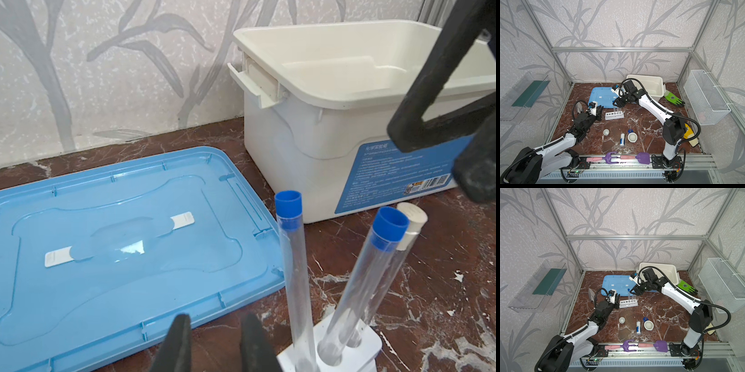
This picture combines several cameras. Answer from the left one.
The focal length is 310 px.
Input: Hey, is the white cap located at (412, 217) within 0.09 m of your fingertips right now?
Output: no
